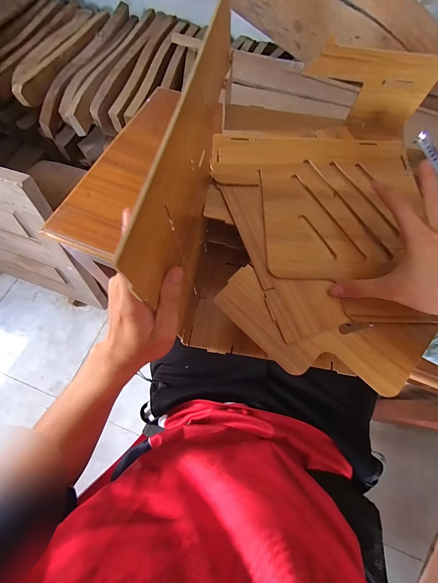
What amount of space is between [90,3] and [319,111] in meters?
1.038

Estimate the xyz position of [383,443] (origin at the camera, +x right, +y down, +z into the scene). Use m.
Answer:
(0.664, 0.610, 1.088)

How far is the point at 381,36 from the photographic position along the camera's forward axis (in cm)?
76.2

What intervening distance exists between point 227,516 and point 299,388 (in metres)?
0.251

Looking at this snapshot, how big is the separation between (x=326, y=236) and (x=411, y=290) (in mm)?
114

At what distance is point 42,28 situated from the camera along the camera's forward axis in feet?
2.924

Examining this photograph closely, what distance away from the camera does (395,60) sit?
1.094 ft

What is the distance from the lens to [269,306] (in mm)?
304

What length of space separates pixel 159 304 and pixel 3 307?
129.0 centimetres

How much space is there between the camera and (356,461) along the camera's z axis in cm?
43.2

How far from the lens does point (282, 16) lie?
0.777 m

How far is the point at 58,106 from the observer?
2.750 ft

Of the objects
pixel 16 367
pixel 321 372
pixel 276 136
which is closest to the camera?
pixel 276 136

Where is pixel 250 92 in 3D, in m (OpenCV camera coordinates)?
(0.098, -0.634, 0.807)

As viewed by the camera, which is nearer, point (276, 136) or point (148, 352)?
point (148, 352)

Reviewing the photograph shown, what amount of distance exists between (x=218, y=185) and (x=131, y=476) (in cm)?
37.9

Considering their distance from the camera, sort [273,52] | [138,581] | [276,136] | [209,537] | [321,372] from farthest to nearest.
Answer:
1. [273,52]
2. [321,372]
3. [276,136]
4. [209,537]
5. [138,581]

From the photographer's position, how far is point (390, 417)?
34.40 inches

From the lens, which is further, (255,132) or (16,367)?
(16,367)

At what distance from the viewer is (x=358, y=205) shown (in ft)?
1.147

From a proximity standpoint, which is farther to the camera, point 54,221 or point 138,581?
point 54,221

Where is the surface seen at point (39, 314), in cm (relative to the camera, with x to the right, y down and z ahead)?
(-79.3, 10.0, 114.3)

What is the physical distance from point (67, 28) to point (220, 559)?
56.75 inches
